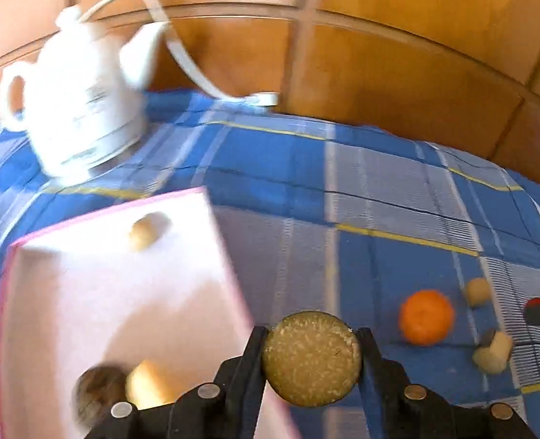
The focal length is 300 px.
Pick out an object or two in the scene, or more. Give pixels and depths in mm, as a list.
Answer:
- small tan fruit (147,230): 216 mm
- brown fruit (99,391): 122 mm
- white teapot (78,110): 239 mm

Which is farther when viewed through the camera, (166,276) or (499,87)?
(499,87)

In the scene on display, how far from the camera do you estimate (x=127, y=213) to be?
22.1 cm

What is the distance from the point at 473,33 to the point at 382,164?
261mm

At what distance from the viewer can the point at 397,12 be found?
30.2 centimetres

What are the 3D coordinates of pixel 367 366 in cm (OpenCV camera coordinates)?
(2.9, 4.4, 7.8)

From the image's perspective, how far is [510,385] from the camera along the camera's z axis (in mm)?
154

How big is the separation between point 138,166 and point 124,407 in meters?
0.29

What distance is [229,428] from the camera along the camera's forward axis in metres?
0.06

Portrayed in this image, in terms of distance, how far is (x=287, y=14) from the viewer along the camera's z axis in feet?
1.10

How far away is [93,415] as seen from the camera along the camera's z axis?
4.39 inches

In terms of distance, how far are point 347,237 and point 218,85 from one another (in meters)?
0.32

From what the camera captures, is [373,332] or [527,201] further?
[527,201]

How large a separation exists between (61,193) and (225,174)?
194 millimetres

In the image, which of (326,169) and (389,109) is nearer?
(326,169)

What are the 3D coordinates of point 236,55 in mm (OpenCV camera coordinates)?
(-56, -239, 383)

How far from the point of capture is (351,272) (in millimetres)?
230

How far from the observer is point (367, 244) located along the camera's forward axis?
9.95 inches
